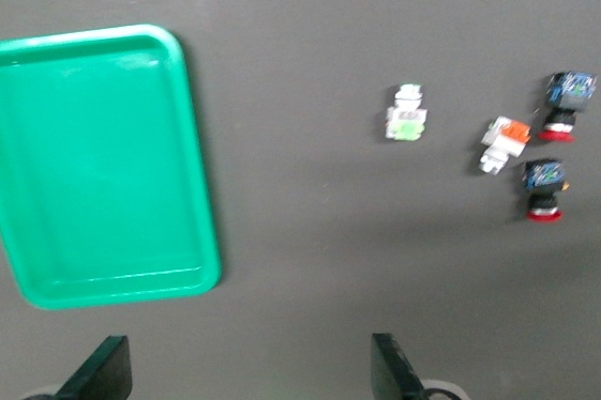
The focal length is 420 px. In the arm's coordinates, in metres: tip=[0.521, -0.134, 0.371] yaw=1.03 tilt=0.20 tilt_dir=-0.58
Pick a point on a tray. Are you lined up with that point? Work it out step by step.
Tray: at (76, 121)
Spot straight below the gripper: (271, 170)
Offset right in the image ≈ -0.234 m
Offset up in the image ≈ 0.067 m
Image right, in the arm's axes = (cos(yaw), sin(yaw)) = (cos(1.03), sin(1.03)) = (0.515, 0.857)
Image up, in the arm's axes = (-sin(yaw), cos(yaw)) = (-0.857, 0.515)
Move = offset right × image right + offset up × image up = -0.234 × (0.515, 0.857) + 0.067 × (-0.857, 0.515) = (-0.178, -0.166) m
Target = tip + move = (0.521, -0.134) + (-0.178, -0.166) = (0.343, -0.300) m
Length of the move = √((-0.178)² + (-0.166)²) = 0.243 m
Lined up (within 0.02 m)? 0.243 ≥ 0.02, so no
